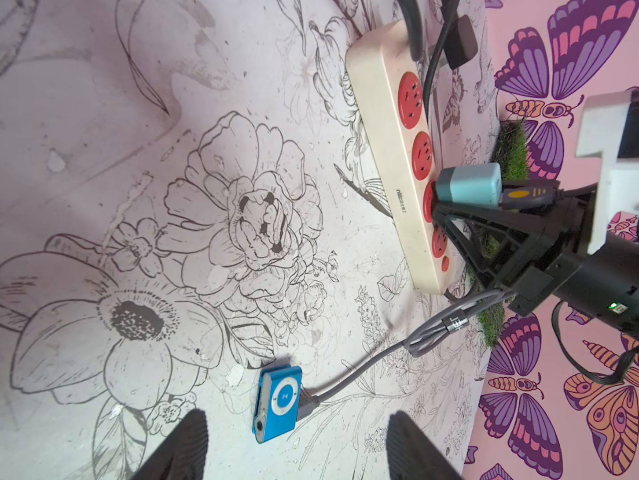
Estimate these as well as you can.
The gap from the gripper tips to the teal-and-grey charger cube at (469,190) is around 23.6 centimetres.
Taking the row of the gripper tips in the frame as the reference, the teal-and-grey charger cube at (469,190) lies above it.
